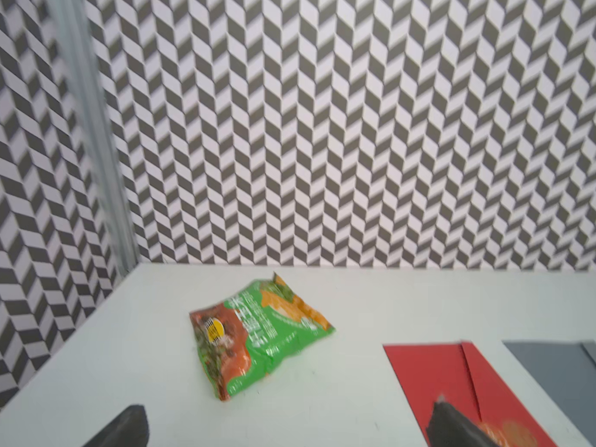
The lateral correction needed for the red envelope @ (430, 370) is to the right.
The red envelope @ (430, 370) has a depth from the camera of 321mm.
